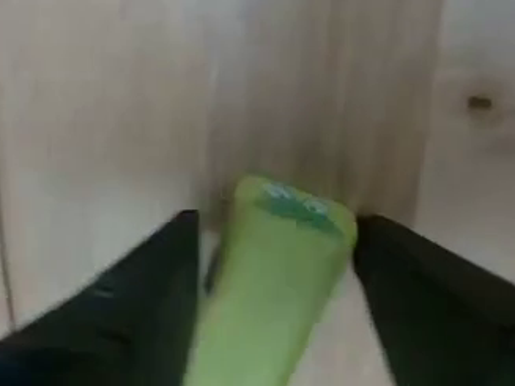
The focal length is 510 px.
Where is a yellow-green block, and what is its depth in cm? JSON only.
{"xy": [274, 262], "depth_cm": 8.5}
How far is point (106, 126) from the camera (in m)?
0.08
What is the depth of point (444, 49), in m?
0.07
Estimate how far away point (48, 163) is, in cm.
8.6
